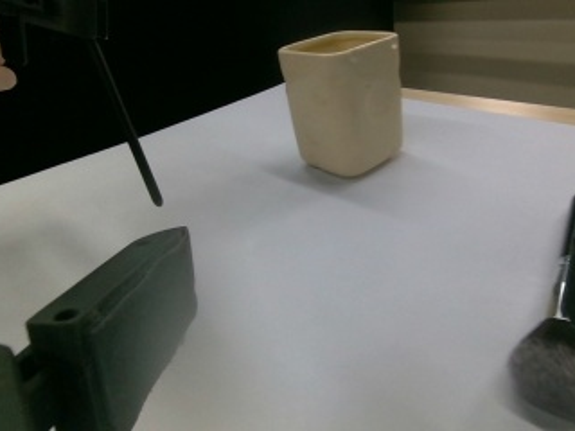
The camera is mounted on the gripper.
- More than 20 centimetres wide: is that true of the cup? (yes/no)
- No
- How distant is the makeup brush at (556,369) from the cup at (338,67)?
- About 23.6 centimetres
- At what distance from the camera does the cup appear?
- About 29.0 centimetres
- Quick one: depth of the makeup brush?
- About 15.0 centimetres
